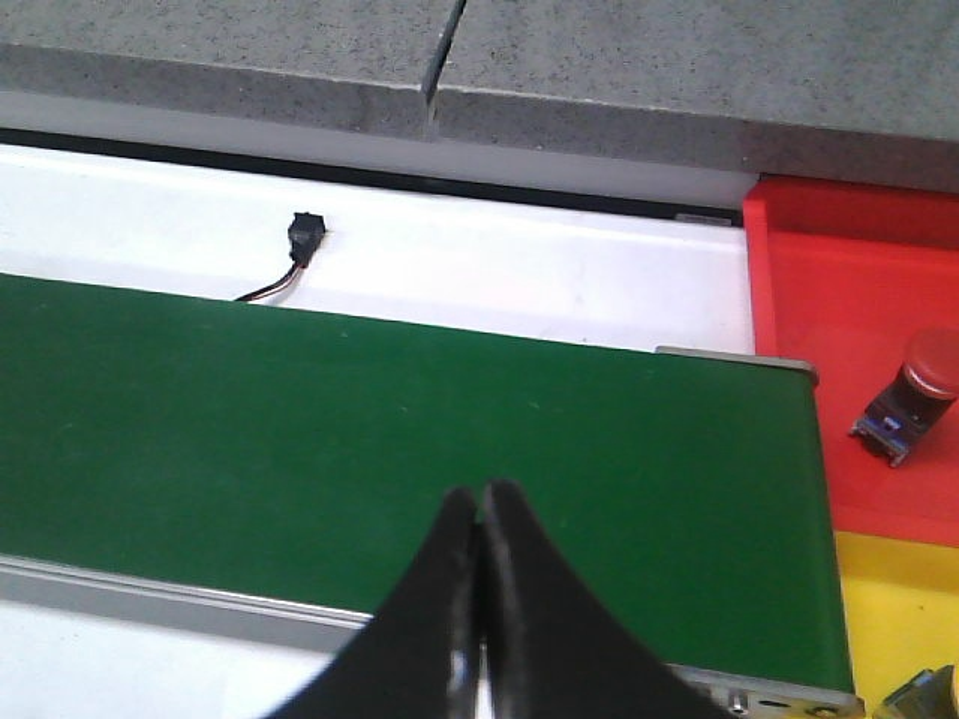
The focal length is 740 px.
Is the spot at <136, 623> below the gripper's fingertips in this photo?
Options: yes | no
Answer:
yes
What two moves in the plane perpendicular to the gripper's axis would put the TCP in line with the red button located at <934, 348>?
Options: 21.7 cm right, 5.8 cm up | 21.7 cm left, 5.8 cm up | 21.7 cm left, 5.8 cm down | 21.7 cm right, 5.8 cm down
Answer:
21.7 cm right, 5.8 cm down
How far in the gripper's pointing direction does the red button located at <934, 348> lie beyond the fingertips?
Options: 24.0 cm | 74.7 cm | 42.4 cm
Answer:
24.0 cm
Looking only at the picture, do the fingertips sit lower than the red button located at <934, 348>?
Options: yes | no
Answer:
yes
